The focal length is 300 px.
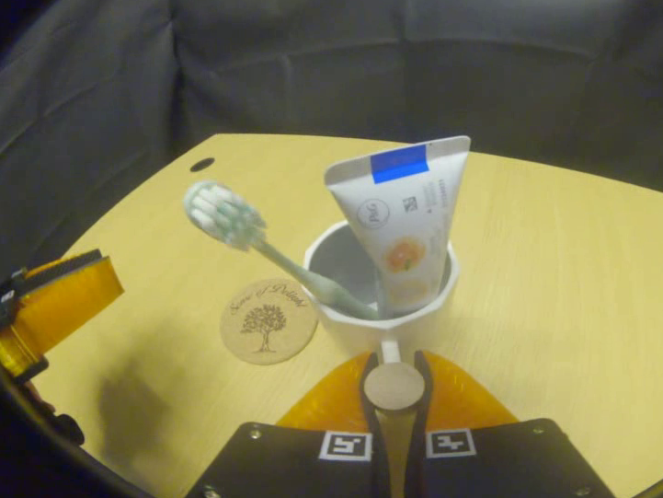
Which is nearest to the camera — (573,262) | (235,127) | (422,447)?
(422,447)

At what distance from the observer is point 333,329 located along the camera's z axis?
158 mm

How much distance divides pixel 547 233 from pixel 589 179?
18.6 centimetres

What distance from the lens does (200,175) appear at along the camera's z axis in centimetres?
53.7

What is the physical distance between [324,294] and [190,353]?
18.8 centimetres

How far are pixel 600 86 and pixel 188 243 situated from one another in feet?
2.187

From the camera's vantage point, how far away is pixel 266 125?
28.67 inches

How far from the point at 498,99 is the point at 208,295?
0.529 m

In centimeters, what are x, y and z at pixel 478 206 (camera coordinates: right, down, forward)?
(17.3, -5.7, 31.6)

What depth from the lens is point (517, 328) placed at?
0.637ft

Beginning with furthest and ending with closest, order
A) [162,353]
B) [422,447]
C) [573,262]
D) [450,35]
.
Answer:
[450,35], [162,353], [573,262], [422,447]

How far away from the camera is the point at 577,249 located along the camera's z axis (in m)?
0.227

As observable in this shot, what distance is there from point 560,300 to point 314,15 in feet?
2.314

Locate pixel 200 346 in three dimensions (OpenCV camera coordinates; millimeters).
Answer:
(-130, 104, 249)

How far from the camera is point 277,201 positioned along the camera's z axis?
399 millimetres

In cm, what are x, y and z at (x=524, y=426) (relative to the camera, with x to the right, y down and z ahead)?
(5.4, 6.5, 6.1)

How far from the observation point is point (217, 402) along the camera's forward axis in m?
0.202

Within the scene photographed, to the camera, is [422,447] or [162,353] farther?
[162,353]

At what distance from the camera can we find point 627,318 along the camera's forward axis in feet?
0.506

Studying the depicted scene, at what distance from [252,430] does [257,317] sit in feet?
0.617

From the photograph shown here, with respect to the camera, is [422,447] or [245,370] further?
[245,370]

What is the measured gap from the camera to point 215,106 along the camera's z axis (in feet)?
2.478
